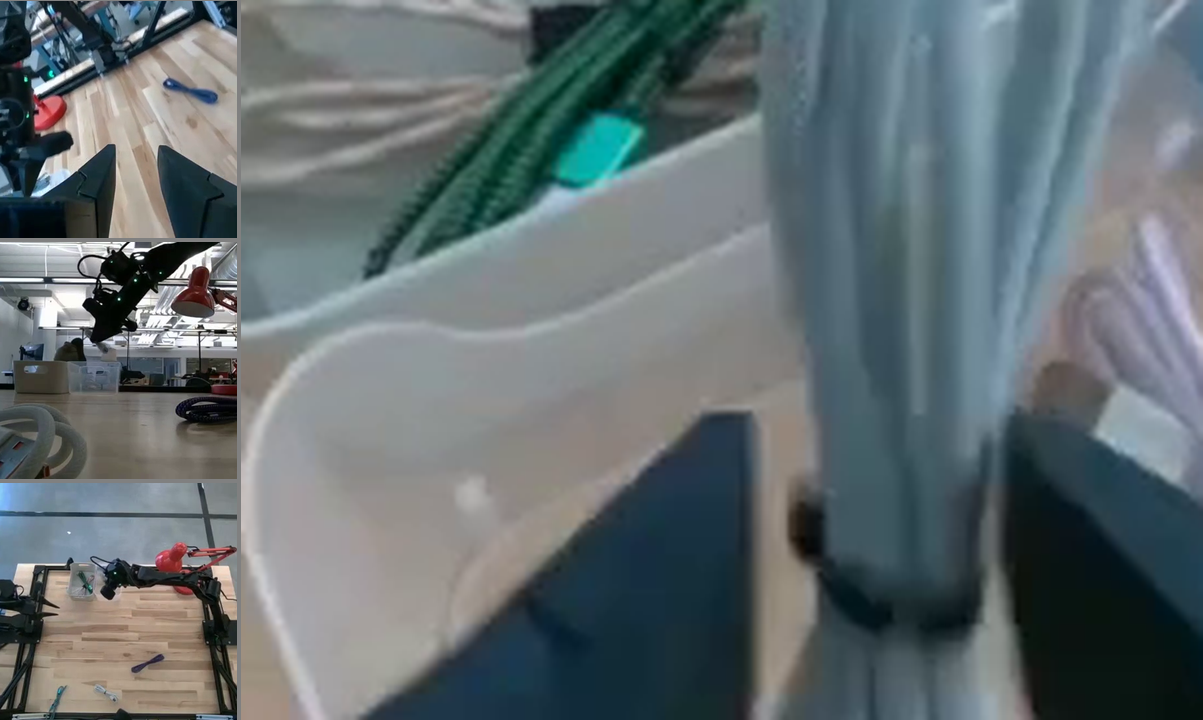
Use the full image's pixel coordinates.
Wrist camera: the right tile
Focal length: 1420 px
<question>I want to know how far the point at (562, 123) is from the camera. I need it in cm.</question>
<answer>23.8 cm</answer>
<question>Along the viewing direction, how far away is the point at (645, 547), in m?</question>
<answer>0.082 m</answer>
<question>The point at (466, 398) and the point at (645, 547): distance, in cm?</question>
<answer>13.7 cm</answer>
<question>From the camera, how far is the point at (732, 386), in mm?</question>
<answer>260 mm</answer>
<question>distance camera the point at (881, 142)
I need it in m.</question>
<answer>0.103 m</answer>
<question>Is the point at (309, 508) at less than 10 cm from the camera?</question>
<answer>no</answer>
